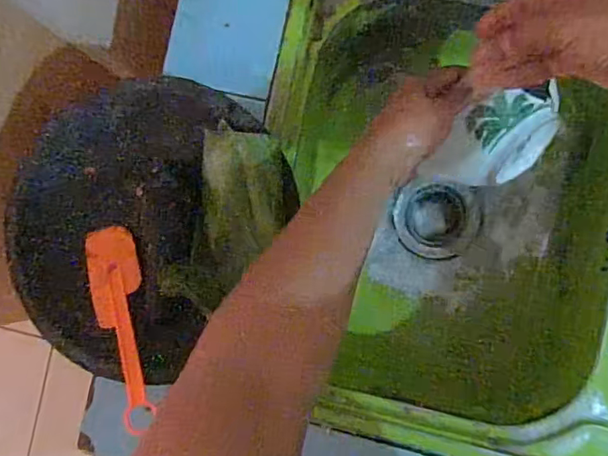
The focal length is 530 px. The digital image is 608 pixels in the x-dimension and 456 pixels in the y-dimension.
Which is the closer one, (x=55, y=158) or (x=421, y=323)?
(x=55, y=158)

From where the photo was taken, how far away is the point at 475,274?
0.679m

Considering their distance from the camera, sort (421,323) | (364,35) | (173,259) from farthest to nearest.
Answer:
1. (421,323)
2. (364,35)
3. (173,259)

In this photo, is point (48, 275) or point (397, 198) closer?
point (48, 275)

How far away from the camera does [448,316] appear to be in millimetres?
678

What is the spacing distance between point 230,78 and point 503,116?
0.270 metres

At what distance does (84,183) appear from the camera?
509 millimetres

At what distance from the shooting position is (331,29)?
549 mm

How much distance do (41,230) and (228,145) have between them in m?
0.200

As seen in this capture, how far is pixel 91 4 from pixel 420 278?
20.50 inches

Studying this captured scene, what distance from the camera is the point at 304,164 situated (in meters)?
0.568

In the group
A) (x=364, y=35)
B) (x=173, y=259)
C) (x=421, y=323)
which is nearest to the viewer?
(x=173, y=259)

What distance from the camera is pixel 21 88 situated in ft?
1.908

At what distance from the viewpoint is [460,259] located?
68.5 centimetres

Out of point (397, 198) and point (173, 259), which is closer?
point (173, 259)

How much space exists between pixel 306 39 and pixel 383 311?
0.341 meters

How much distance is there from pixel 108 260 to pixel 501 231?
1.532 ft

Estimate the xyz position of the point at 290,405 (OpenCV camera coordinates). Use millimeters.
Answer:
(-8, 110, 330)

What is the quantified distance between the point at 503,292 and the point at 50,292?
517 mm

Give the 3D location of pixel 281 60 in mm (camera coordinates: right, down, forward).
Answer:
(-23, -169, 543)

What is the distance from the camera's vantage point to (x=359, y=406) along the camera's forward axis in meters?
0.532

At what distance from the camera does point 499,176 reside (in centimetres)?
50.9

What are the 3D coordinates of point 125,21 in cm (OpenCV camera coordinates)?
(-23.2, -26.8, 69.6)
